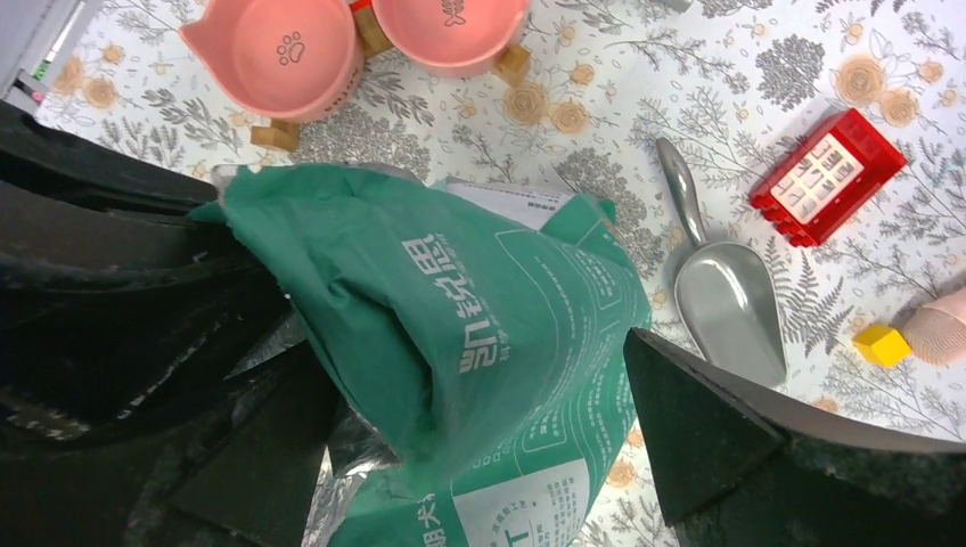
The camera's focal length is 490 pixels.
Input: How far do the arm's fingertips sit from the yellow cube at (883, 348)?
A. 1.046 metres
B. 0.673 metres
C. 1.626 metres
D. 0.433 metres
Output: D
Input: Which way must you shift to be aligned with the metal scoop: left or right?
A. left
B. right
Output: B
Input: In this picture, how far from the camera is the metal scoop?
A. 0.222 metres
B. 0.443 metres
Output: B
